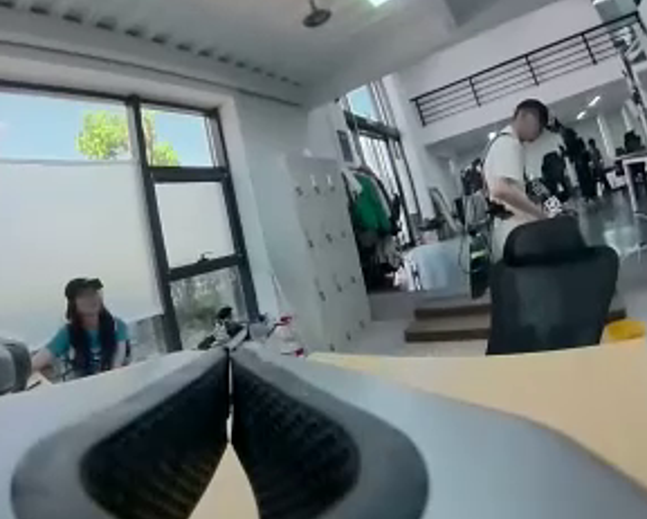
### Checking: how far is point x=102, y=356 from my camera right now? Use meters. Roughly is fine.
Approximately 1.6 metres.

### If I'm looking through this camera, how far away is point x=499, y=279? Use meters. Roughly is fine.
Approximately 1.4 metres.

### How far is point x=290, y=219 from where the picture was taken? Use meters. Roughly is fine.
Approximately 2.9 metres.

